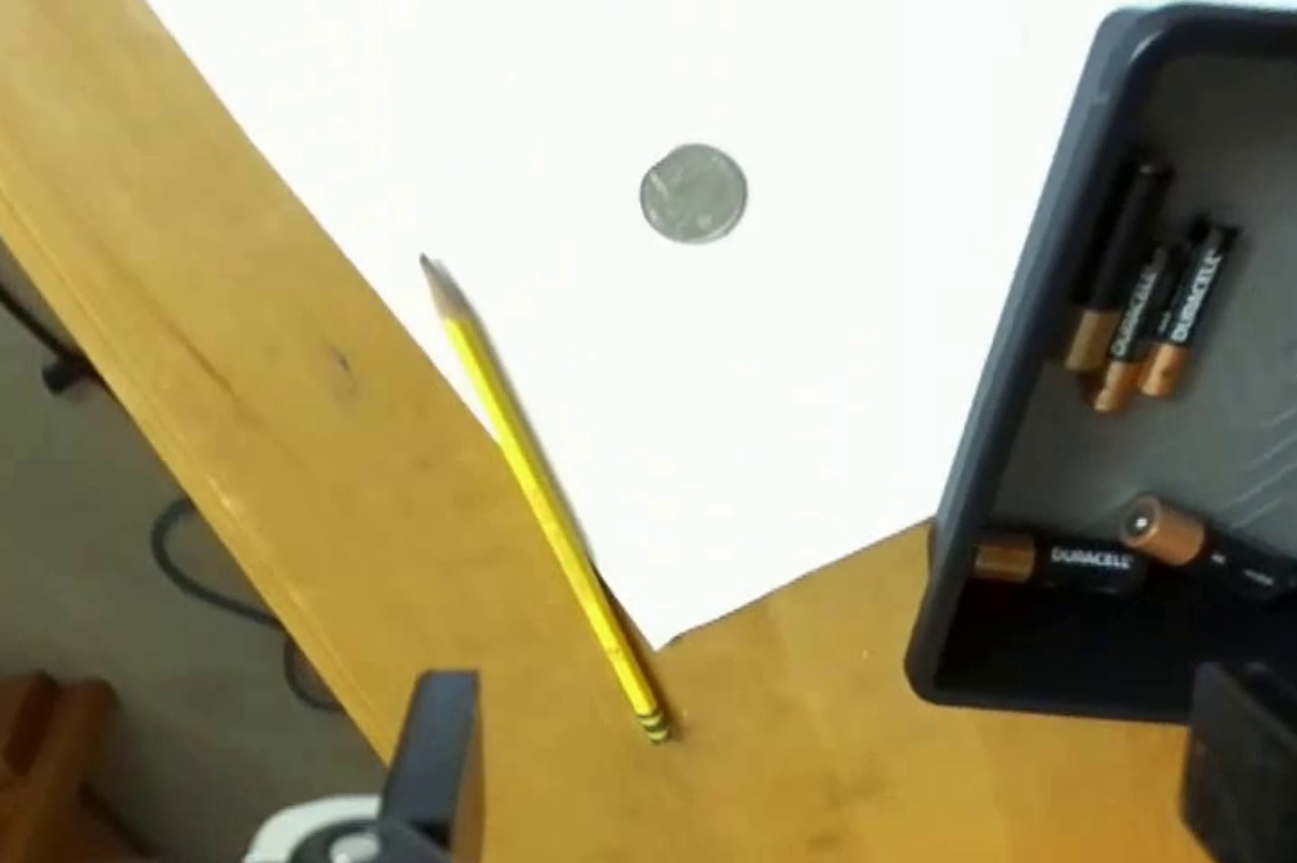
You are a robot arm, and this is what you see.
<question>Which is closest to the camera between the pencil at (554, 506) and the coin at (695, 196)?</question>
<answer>The coin.</answer>
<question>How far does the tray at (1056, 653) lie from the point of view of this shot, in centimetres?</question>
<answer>About 35 centimetres.</answer>
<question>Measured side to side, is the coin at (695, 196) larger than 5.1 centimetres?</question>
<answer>No.</answer>
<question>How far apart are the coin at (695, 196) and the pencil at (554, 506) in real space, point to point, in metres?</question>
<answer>About 0.09 metres.</answer>
